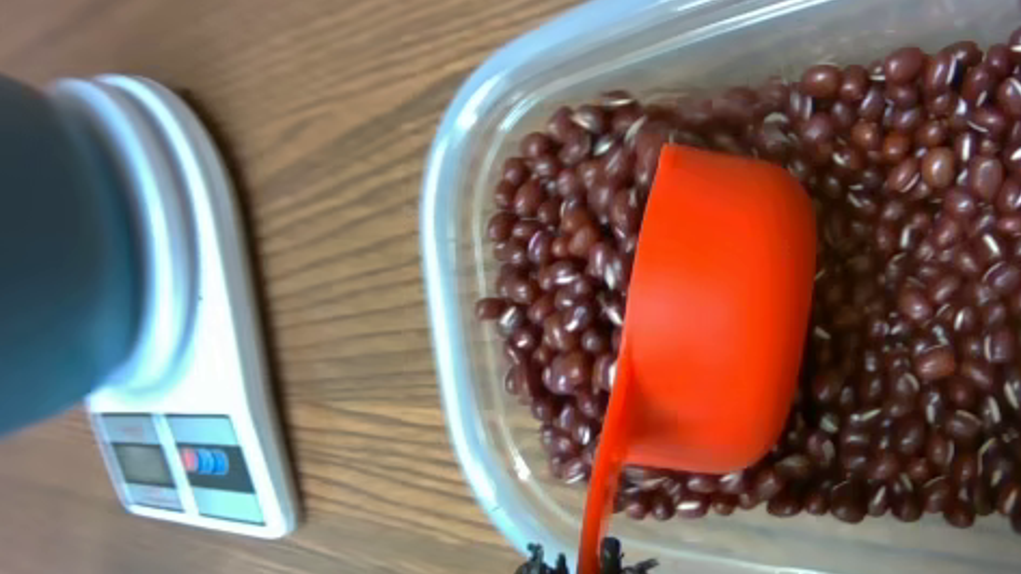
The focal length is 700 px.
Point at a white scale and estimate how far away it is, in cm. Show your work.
Position in the image: (184, 415)
Opposite edges: (116, 76), (206, 527)
Size in the image = √((206 - 116)² + (527 - 76)²) = 460 px
Physical size ≈ 21.6 cm
Depth = focal length × physical size / size in the image = 700 × 21.6 / 460 = 32.9 cm
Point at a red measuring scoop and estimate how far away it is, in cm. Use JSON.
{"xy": [717, 318], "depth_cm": 11.6}
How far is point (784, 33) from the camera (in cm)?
12.6
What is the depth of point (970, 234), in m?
0.144
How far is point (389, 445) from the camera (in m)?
0.288
